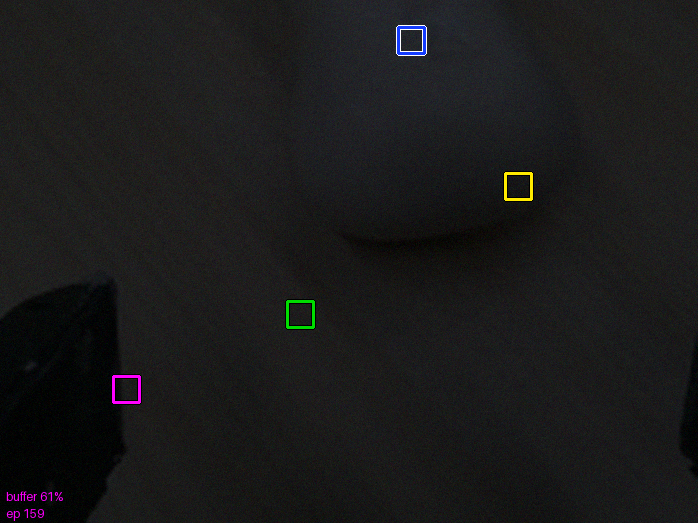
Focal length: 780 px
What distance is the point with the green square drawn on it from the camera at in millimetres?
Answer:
That's 143mm.
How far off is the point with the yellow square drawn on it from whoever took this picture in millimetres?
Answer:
Roughly 130mm.
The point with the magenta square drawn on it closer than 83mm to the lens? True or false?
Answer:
false
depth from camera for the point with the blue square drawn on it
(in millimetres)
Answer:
Roughly 130mm.
